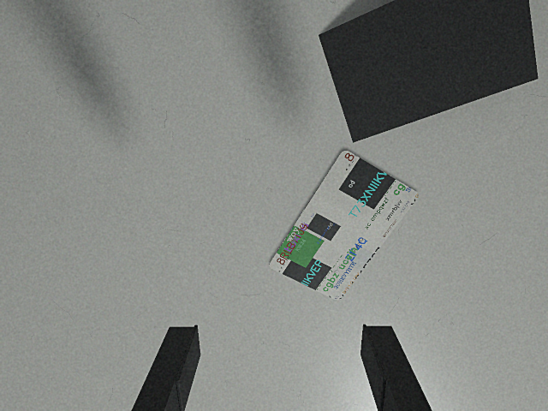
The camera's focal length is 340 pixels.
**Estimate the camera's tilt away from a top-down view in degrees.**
approx. 20 deg

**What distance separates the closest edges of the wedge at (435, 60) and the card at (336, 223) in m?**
approx. 0.005 m

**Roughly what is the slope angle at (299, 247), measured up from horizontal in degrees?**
approx. 0 deg

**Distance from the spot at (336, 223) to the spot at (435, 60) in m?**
approx. 0.099 m

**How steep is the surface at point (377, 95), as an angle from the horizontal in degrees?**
approx. 11 deg

